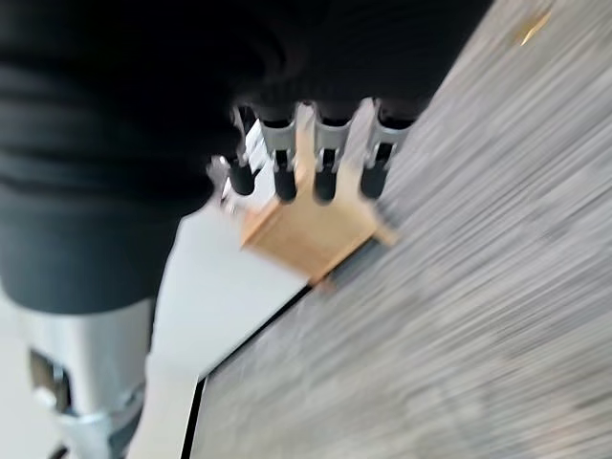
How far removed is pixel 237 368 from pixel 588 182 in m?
1.407

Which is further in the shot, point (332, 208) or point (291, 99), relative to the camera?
point (332, 208)

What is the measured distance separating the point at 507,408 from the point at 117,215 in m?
0.703

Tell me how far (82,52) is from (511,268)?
0.775 meters

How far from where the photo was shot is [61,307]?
7.8cm

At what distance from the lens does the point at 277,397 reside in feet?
3.635

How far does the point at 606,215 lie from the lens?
21.38 inches

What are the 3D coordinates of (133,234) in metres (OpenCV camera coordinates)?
(-0.038, -0.002, 0.073)

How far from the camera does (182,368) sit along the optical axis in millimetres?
1708

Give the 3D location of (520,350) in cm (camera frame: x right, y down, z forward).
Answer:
(42.6, 19.8, 56.3)

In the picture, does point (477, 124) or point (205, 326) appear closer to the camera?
point (477, 124)

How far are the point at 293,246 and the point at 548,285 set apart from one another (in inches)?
24.02

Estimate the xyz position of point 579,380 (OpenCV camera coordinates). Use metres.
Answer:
(0.459, 0.217, 0.477)

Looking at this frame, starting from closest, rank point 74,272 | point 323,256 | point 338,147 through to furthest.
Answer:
point 74,272 → point 338,147 → point 323,256

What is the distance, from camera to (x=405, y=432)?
67.3cm

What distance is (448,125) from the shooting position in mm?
964

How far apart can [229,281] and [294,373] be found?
17.24 inches

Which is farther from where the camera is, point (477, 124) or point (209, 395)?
point (209, 395)

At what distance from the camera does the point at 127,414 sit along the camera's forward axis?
111 mm

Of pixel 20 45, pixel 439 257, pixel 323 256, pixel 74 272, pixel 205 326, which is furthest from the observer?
pixel 205 326

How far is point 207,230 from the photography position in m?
1.064

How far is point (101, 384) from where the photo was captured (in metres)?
0.096

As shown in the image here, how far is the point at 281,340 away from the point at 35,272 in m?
1.230
